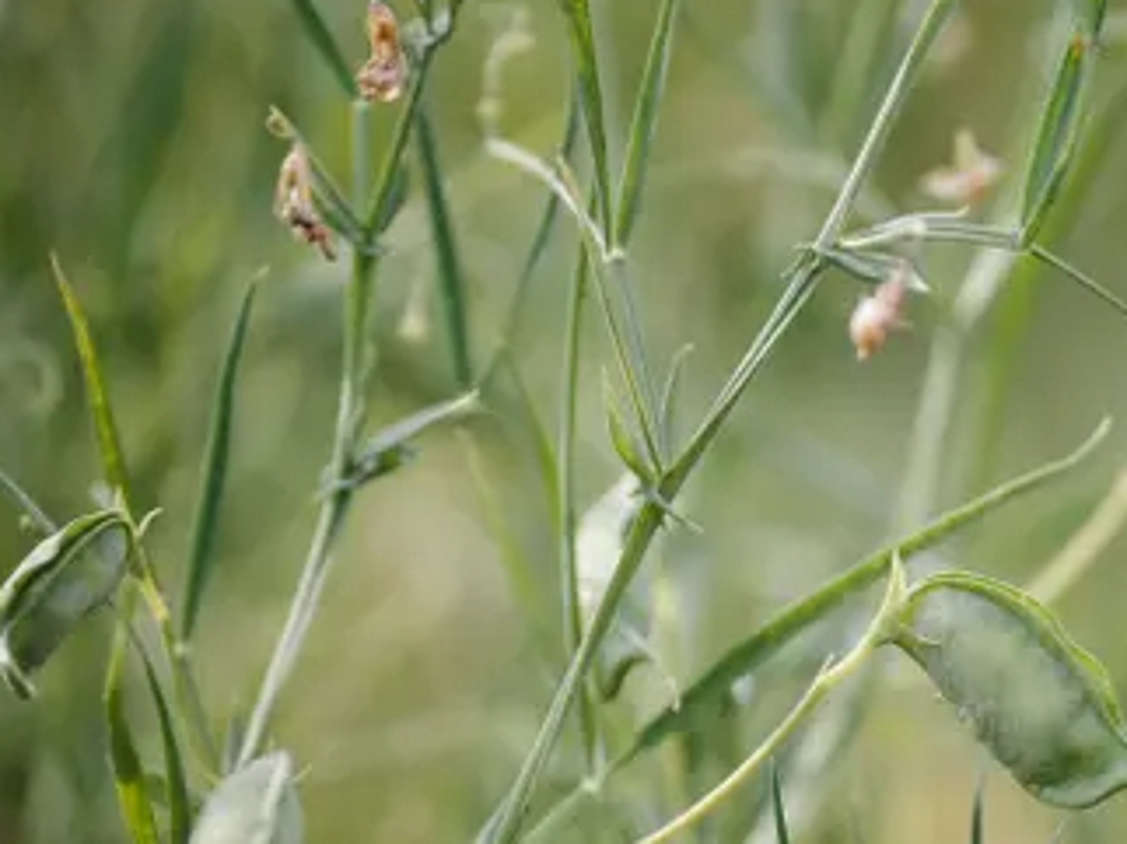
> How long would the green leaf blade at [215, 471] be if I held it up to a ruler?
4.0 cm
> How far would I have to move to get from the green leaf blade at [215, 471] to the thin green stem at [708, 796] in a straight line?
7.6 cm
